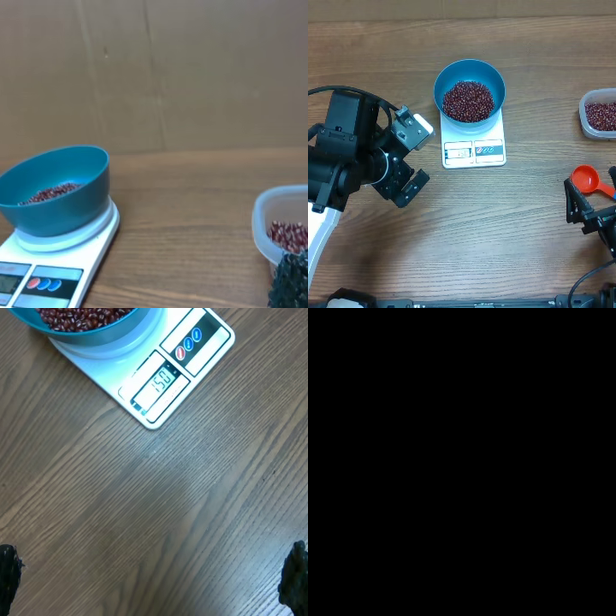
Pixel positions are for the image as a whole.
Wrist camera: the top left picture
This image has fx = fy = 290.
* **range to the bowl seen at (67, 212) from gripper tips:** 273 millimetres
